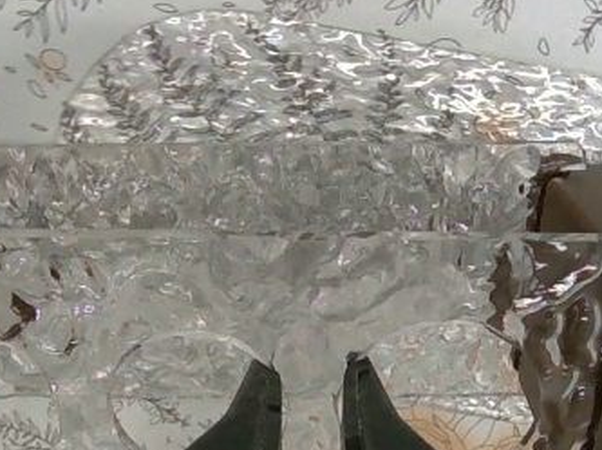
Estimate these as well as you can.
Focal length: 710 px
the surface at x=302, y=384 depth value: 13 cm
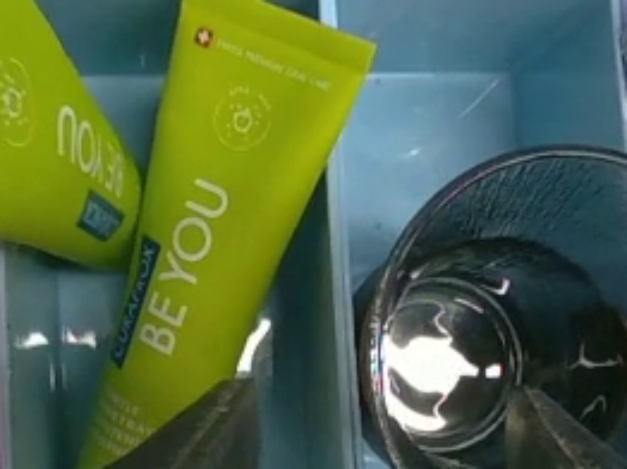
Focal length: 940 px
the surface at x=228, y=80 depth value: 21 cm
